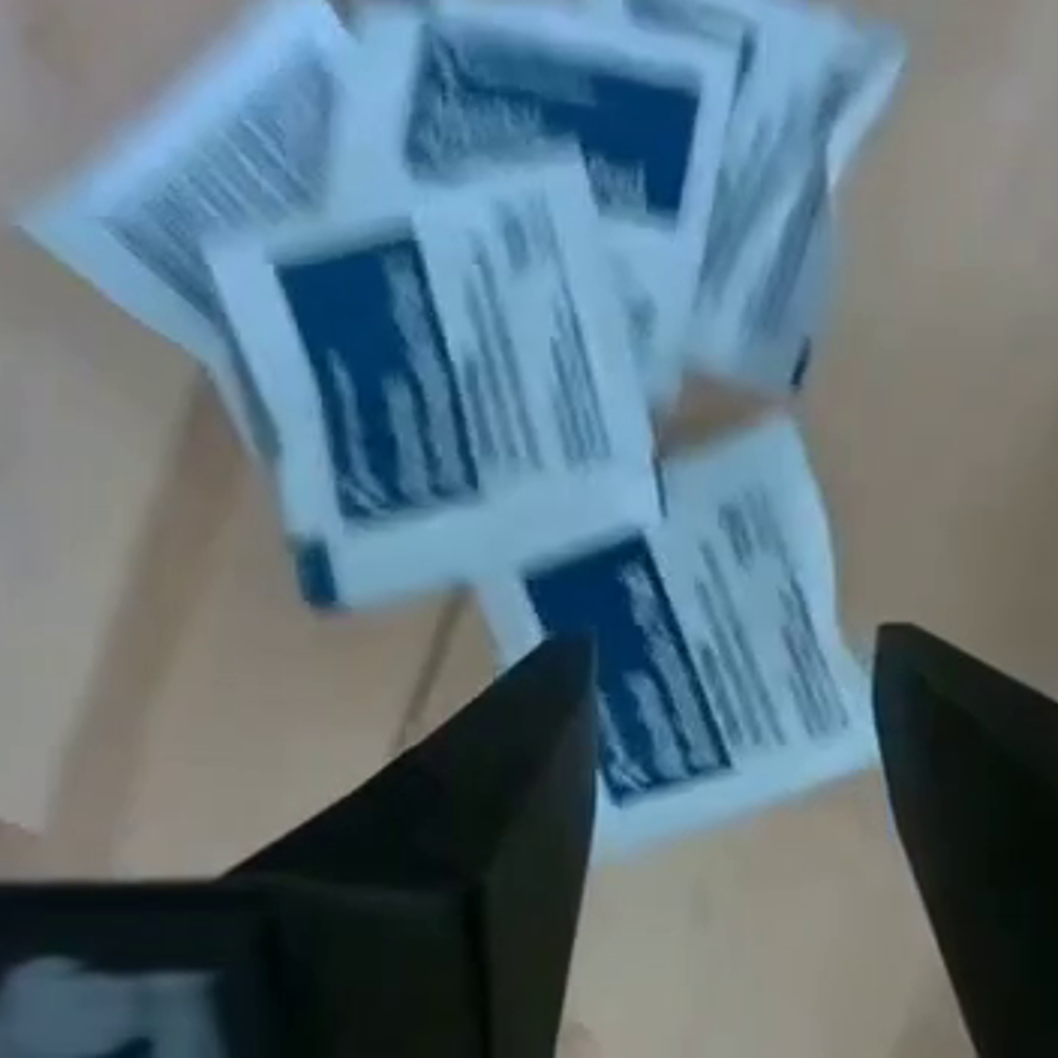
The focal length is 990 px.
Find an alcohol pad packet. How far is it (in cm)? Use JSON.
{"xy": [419, 308], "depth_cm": 12.9}
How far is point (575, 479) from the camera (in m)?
0.131
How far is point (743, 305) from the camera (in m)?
0.135
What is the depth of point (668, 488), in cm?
13.6
